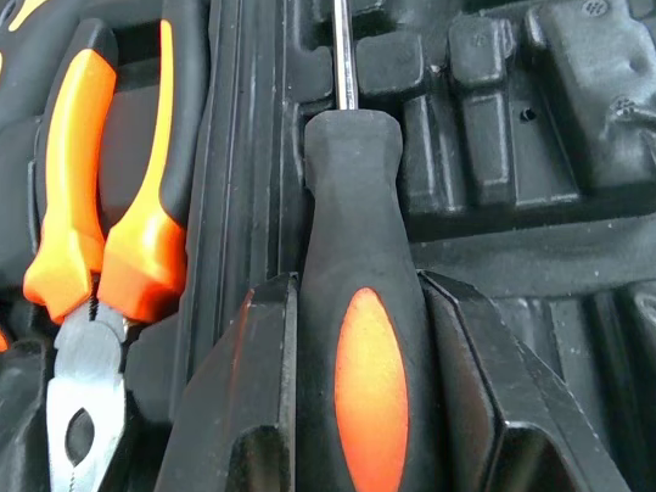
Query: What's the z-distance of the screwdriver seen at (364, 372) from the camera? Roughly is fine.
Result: 7cm
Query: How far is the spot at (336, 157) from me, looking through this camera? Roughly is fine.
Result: 10cm
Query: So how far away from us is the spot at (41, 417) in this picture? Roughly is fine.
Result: 10cm
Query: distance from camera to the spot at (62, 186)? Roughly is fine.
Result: 12cm
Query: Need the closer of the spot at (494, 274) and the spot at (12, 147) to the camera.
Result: The spot at (494, 274)
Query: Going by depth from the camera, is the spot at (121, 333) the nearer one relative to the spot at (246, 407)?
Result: Nope
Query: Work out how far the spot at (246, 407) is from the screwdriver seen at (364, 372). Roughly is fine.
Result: 2cm
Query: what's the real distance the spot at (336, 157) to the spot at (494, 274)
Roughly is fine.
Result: 4cm
